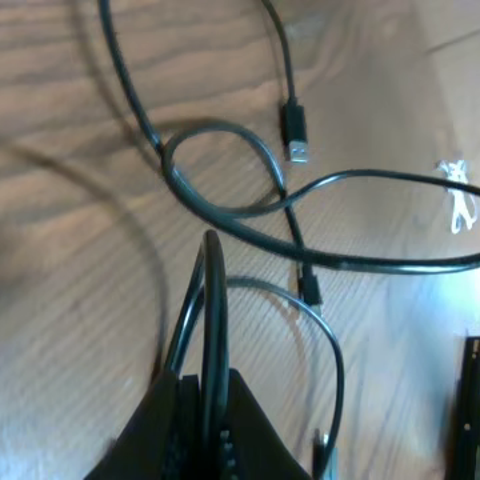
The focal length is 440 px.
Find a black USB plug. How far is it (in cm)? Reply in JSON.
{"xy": [294, 124], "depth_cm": 28.3}
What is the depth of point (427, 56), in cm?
70.4
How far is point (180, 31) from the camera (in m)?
0.225
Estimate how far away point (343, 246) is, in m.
0.327
